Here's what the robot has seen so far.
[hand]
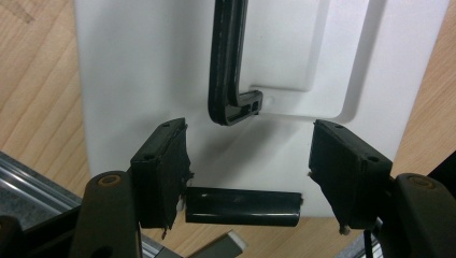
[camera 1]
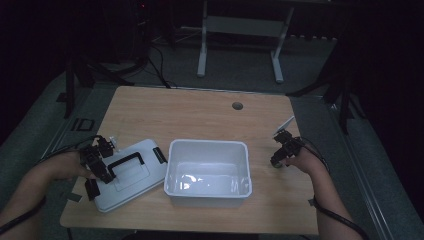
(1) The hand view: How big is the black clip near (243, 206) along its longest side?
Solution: 68 millimeters
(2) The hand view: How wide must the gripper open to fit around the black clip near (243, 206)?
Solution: 20 millimeters
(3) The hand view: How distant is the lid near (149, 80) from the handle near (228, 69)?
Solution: 55 millimeters
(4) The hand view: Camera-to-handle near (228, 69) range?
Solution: 77 millimeters
